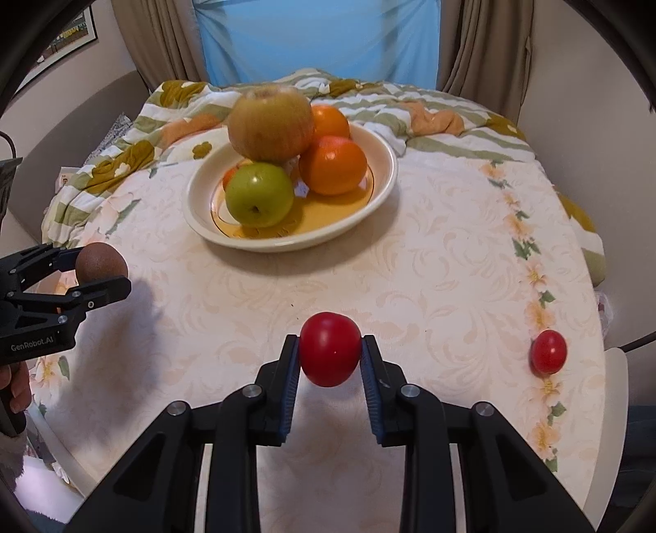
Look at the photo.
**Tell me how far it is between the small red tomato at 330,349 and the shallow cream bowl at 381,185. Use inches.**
5.8 in.

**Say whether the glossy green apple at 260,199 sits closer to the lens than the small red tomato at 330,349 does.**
No.

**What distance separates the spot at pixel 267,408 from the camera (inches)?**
2.7 in.

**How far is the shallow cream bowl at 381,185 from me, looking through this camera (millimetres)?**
196 mm.

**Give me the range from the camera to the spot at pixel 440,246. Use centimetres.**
19.3 cm.

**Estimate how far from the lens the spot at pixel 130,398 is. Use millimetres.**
140 mm.

